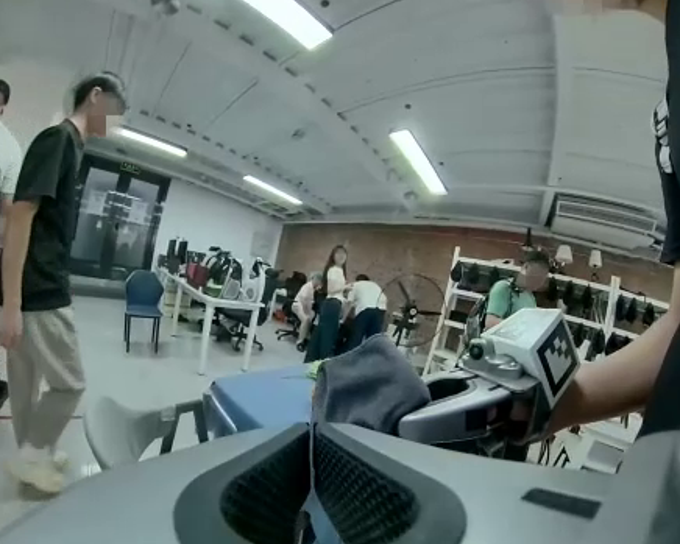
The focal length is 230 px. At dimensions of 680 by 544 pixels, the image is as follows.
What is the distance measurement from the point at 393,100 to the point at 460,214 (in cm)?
260.0

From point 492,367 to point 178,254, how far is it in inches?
153.03

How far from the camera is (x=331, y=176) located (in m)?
4.043

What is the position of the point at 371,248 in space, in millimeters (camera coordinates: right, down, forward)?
(640, -473, 4757)

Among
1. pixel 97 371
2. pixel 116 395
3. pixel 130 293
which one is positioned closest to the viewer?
pixel 116 395

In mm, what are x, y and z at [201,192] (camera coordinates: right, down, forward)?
(-3088, -1917, 4821)

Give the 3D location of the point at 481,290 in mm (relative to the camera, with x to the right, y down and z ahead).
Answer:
(1960, 213, 3066)

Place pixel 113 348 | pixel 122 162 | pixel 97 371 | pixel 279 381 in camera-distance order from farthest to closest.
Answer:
pixel 122 162
pixel 113 348
pixel 97 371
pixel 279 381

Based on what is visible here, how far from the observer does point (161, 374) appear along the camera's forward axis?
164.9cm

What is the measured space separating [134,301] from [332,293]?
2430 millimetres

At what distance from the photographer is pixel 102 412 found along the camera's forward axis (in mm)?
292

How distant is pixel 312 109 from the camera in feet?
7.277

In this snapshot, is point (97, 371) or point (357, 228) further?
point (357, 228)

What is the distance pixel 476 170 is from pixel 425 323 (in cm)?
234.9

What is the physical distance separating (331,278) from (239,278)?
125.7 cm

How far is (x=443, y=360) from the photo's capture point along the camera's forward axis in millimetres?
3055

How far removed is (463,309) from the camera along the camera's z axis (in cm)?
355.0

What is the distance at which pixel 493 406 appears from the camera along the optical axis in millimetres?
161

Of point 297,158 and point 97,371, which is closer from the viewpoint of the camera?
point 97,371

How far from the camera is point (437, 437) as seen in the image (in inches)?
6.21

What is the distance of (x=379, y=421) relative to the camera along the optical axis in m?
0.172

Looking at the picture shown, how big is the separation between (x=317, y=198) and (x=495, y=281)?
3752 mm

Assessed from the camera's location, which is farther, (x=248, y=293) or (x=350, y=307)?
(x=350, y=307)
